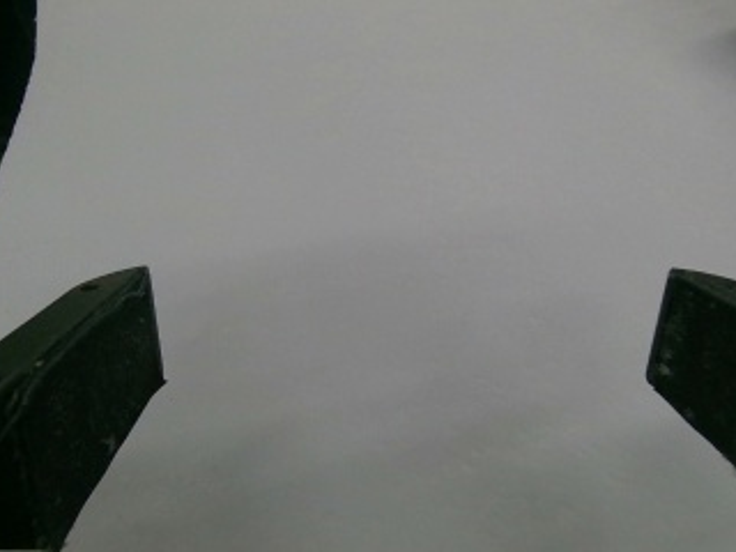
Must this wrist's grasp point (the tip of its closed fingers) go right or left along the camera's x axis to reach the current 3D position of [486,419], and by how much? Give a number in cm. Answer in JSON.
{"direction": "right", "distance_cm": 2.5}

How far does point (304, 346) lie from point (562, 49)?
0.626 feet

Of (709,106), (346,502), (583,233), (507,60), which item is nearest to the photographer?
(346,502)

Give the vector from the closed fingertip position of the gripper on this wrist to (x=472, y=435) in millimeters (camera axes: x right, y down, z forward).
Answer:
(21, 39, 18)

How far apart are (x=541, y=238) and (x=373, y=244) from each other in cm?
5.6

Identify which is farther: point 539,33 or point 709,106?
point 539,33

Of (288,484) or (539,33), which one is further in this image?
(539,33)

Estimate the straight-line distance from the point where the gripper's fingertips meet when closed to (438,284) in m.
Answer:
0.049

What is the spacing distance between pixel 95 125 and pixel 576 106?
205mm

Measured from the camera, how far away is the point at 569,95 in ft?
0.707

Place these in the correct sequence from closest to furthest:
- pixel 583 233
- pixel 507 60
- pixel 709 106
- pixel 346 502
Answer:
pixel 346 502 → pixel 583 233 → pixel 709 106 → pixel 507 60

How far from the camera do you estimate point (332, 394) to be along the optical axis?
0.137 m

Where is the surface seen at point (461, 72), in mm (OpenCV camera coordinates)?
(42, -92, 227)

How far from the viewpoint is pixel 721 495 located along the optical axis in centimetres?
12.0

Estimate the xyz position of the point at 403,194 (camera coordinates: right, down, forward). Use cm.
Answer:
(1.3, -3.0, 18.2)

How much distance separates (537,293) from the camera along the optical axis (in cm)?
15.6

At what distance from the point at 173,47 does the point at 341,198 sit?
0.142 m

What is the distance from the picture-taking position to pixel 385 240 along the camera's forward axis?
170 millimetres

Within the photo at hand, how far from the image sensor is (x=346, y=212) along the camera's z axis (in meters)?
0.178

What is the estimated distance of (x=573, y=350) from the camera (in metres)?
0.144

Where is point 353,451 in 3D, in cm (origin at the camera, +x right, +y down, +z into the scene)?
(-0.4, 4.5, 12.8)

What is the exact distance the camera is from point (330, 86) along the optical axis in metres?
0.224

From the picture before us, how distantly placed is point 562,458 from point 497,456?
0.016 metres

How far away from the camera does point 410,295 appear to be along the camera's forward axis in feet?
0.513

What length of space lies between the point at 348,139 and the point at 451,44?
8.4 cm

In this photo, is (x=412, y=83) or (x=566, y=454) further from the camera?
(x=412, y=83)

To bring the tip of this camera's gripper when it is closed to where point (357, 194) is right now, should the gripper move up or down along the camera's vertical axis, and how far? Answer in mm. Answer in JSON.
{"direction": "up", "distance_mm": 32}
